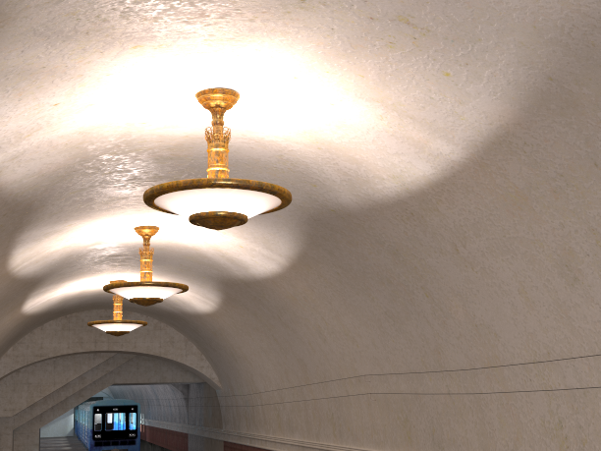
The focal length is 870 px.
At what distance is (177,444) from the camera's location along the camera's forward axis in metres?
28.3

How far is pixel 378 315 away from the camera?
961 cm

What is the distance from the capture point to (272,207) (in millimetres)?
6074

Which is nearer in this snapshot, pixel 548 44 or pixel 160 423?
pixel 548 44

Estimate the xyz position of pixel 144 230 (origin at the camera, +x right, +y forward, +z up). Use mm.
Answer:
(-1868, 10570, -62)

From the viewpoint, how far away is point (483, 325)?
7.59m

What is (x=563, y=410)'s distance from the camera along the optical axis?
22.2 ft

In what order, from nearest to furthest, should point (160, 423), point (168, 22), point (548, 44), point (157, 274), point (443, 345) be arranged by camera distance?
point (548, 44)
point (168, 22)
point (443, 345)
point (157, 274)
point (160, 423)

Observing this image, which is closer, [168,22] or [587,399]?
[168,22]

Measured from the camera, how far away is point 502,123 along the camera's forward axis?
5.42 metres

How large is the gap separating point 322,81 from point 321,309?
18.6 feet

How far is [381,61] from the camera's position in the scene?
5.32 metres

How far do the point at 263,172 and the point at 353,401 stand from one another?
472 centimetres

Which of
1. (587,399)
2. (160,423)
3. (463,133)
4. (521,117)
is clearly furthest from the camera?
(160,423)

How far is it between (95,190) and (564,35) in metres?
5.14

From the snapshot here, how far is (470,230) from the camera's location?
683cm

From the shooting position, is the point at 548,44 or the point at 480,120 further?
the point at 480,120

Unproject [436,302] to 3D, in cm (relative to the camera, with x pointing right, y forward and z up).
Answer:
(129, 818, -73)

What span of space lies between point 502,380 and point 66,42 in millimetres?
4807

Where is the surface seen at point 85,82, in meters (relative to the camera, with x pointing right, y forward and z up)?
(-1.30, 5.39, 0.87)

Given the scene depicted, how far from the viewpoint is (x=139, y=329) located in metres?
19.8

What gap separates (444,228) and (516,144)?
5.53ft

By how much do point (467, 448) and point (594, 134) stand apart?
442cm
